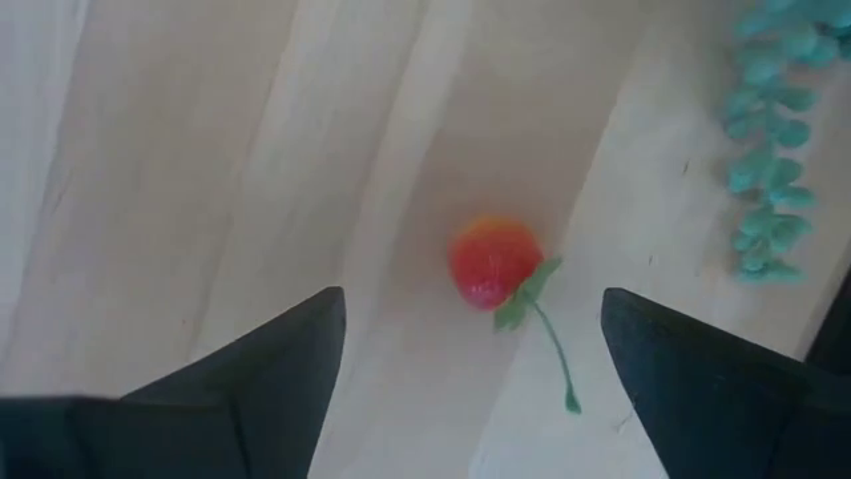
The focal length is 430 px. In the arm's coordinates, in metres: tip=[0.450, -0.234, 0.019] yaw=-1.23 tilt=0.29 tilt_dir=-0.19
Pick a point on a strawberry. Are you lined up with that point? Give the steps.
Strawberry: at (500, 268)
Going straight down, the gripper lands at: (448, 294)
Error right in the image ≈ 0.014 m
Error up in the image ≈ 0.009 m
Image right, in the arm's axes = (cos(yaw), sin(yaw)) = (cos(-1.23), sin(-1.23)) = (0.334, -0.942)
Image up, in the arm's axes = (-sin(yaw), cos(yaw)) = (0.942, 0.334)
Move = error right × image right + error up × image up = 0.014 × (0.334, -0.942) + 0.009 × (0.942, 0.334) = (0.013, -0.010) m
Target = tip + move = (0.450, -0.234) + (0.013, -0.010) = (0.463, -0.244) m
Length of the move = √(0.013² + (-0.010)²) = 0.016 m
Lined up (within 0.02 m)? 0.016 < 0.02, so yes
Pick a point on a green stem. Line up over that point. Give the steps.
Green stem: at (572, 403)
Going straight down, the gripper lands at: (448, 294)
Error right in the image ≈ 0.043 m
Error up in the image ≈ -0.038 m
Image right, in the arm's axes = (cos(yaw), sin(yaw)) = (cos(-1.23), sin(-1.23)) = (0.334, -0.942)
Image up, in the arm's axes = (-sin(yaw), cos(yaw)) = (0.942, 0.334)
Move = error right × image right + error up × image up = 0.043 × (0.334, -0.942) + (-0.038) × (0.942, 0.334) = (-0.021, -0.053) m
Target = tip + move = (0.450, -0.234) + (-0.021, -0.053) = (0.429, -0.287) m
Length of the move = √((-0.021)² + (-0.053)²) = 0.057 m
Already lined up (within 0.02 m)? 0.057 ≥ 0.02, so no
